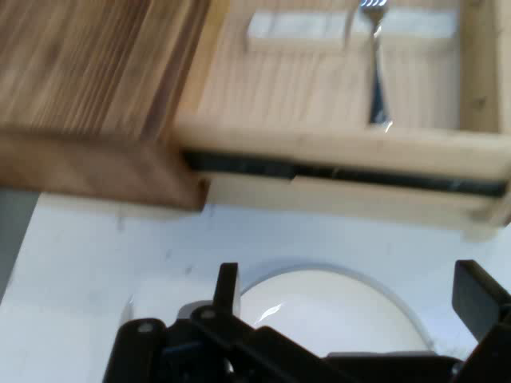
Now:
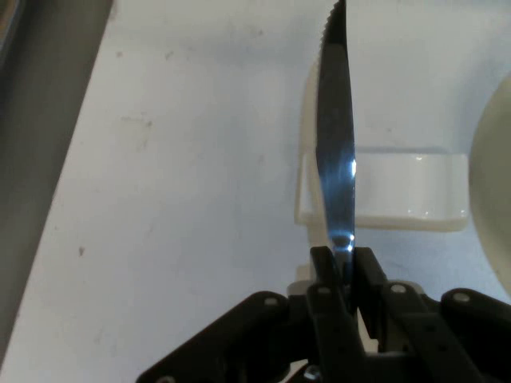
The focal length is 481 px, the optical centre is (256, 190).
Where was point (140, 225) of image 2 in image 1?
out of view
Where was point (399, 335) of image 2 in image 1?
on the gripper
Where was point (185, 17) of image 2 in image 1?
[47, 291]
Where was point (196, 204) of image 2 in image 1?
out of view
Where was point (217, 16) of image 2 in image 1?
[66, 290]
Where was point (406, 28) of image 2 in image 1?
[172, 300]
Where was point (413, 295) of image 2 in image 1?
on the gripper
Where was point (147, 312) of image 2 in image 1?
out of view
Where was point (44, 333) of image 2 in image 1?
out of view
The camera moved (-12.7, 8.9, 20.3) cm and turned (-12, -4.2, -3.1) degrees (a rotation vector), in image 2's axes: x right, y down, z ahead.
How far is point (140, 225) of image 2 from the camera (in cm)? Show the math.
In image 1: out of view, so can't triangulate
Depth by eye ≈ 25.6 cm
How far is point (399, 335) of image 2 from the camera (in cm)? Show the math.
In image 1: it moves with the camera, so can't triangulate
Depth by eye ≈ 11.5 cm
